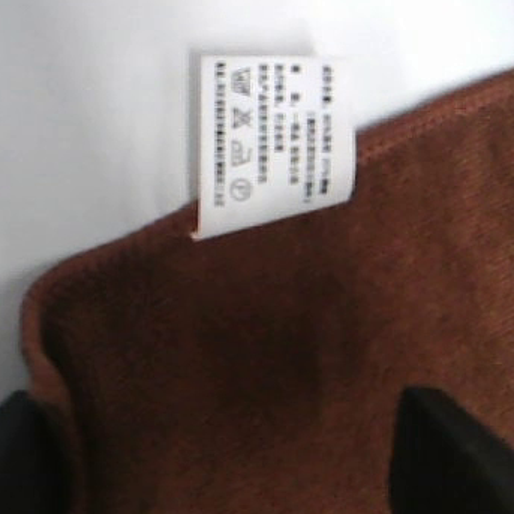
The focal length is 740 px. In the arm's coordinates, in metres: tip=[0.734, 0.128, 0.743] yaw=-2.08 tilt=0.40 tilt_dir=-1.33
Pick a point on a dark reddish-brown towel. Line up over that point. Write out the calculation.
Dark reddish-brown towel: at (511, 262)
Going straight down, the gripper lands at: (199, 417)
Offset right in the picture ≈ 0.067 m
Offset up in the picture ≈ 0.027 m
Picture right, in the arm's axes = (cos(yaw), sin(yaw)) = (cos(-2.08), sin(-2.08)) = (-0.487, -0.873)
Picture up, in the arm's axes = (-sin(yaw), cos(yaw)) = (0.873, -0.487)
Move = offset right · picture right + offset up · picture up = 0.067 · (-0.487, -0.873) + 0.027 · (0.873, -0.487) = (-0.009, -0.072) m
New position = tip + move = (0.734, 0.128) + (-0.009, -0.072) = (0.725, 0.056) m
Distance to move = √((-0.009)² + (-0.072)²) = 0.073 m
Lined up already (within 0.02 m)? 0.073 ≥ 0.02, so no
